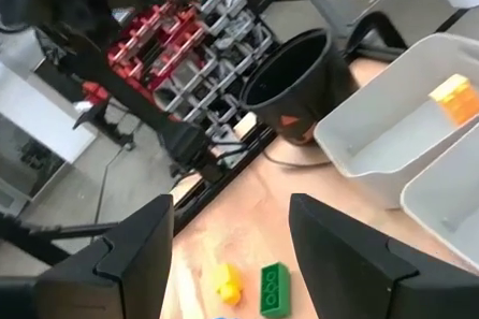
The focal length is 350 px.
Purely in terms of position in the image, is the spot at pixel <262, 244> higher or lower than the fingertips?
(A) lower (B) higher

A

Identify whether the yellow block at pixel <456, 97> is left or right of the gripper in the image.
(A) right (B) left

A

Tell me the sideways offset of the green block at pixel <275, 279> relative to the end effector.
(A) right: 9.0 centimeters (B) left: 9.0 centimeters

A

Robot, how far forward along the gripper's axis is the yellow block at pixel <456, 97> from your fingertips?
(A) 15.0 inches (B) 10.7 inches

B

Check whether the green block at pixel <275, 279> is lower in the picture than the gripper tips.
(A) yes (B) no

A

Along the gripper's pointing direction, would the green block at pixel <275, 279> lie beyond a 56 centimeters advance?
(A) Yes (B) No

B

